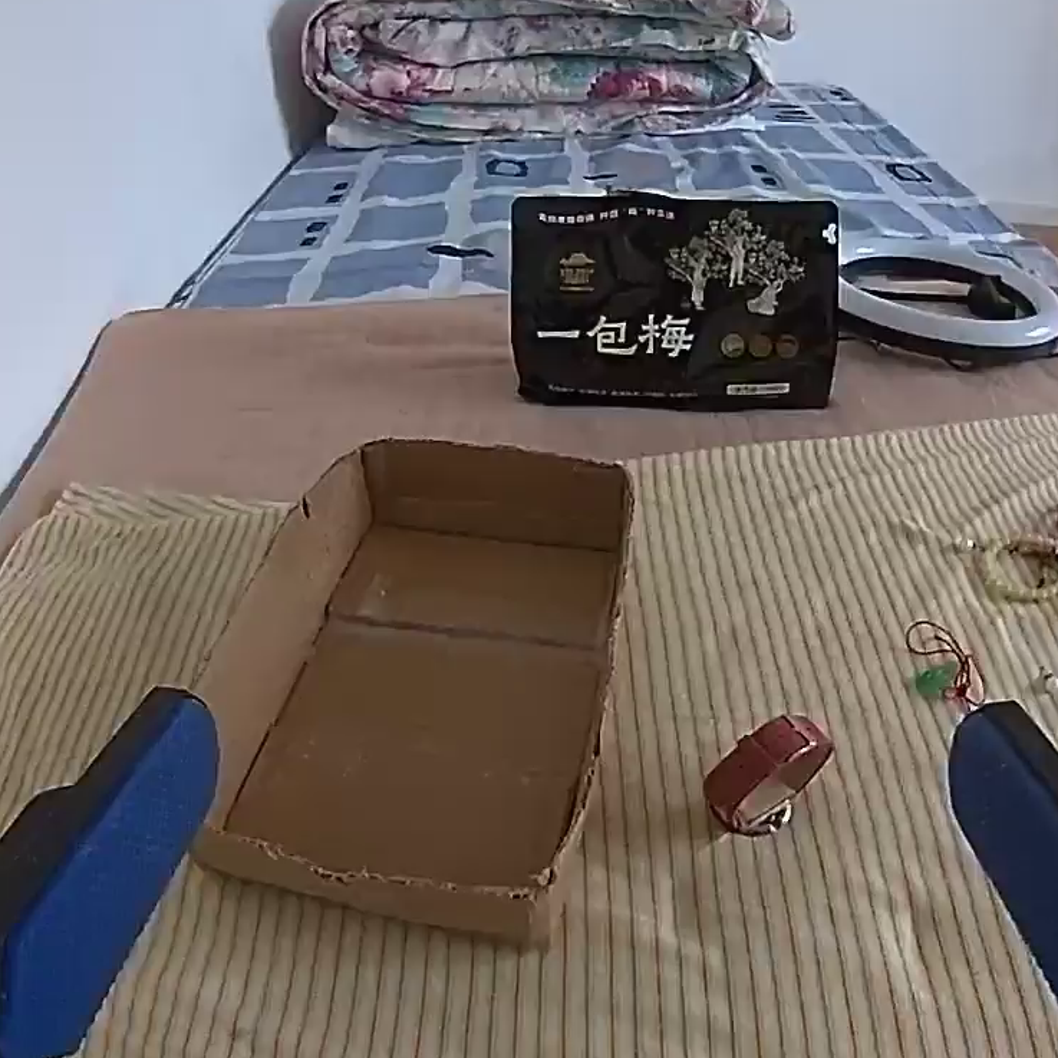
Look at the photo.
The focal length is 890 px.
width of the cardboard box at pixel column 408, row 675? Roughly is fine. 186 mm
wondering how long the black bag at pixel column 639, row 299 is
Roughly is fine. 232 mm
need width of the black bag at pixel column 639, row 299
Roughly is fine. 149 mm
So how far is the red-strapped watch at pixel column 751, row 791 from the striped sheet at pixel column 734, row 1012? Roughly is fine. 93 mm
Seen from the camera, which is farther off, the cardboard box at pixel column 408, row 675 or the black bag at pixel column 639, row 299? the black bag
